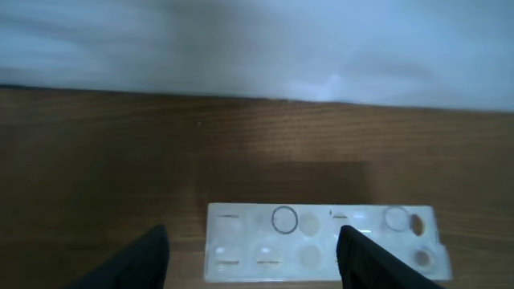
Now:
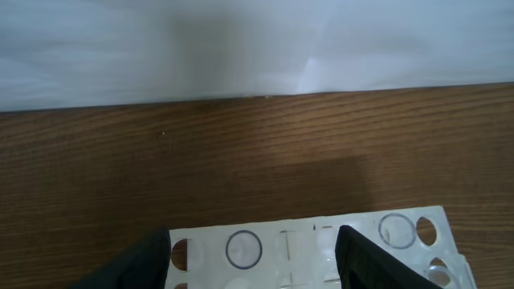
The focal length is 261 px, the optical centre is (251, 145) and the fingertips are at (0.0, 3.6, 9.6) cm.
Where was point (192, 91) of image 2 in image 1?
[226, 89]
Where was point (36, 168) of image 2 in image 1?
[86, 142]
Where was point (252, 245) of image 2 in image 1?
[290, 217]
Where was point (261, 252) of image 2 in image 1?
[297, 222]
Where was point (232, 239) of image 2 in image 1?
[277, 211]
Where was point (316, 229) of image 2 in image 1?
[332, 214]
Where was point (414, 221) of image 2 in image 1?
[408, 215]
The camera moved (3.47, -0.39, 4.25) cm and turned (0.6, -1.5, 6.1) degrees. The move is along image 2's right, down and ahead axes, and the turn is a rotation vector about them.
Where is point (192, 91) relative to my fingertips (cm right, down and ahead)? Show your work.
Match in image 1: (226, 89)
Lens distortion: small
With the camera's turn undone = (226, 89) rotated by (-0.6, 1.5, -6.1) degrees = (227, 95)
Parallax in x = 227 − 192 = 35 px
Pixels from centre = 227 − 251 = -24 px
Depth = (focal length × move right − pixels from centre × move ahead) / parallax = (261 × 3.47 − (-24) × 4.25) / 35 = (905.67 − (-102)) / 35 = 1007.67 / 35 = 28.8 cm
Right of the camera = (x − centre x) × depth / focal length = (192 − 251) × 28.8 / 261 = -6.5 cm
Down from the camera = (y − centre y) × depth / focal length = (91 − 145) × 28.8 / 261 = -6.0 cm
From the fingertips = (right, down, depth) − fingertips = (-6.5, -6.0, 28.8) − (0.0, 3.6, 9.6) = (-6.5, -9.6, 19.2) cm
Is that point where the fingertips would close? no
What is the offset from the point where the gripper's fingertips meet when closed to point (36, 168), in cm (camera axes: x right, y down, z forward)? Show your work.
Match in image 1: (86, 142)
Lens distortion: small
With the camera's turn undone = (86, 142) rotated by (-0.6, 1.5, -6.1) degrees = (96, 162)
Parallax in x = 96 − 36 = 60 px
Pixels from centre = 96 − 251 = -155 px
Depth = (focal length × move right − pixels from centre × move ahead) / parallax = (261 × 3.47 − (-155) × 4.25) / 60 = (905.67 − (-658.75)) / 60 = 1564.42 / 60 = 26.1 cm
Right of the camera ≈ -21.8 cm
Down from the camera ≈ 2.4 cm
From the fingertips = (right, down, depth) − fingertips = (-21.8, 2.4, 26.1) − (0.0, 3.6, 9.6) = (-21.8, -1.2, 16.5) cm
Is that point where the fingertips would close? no
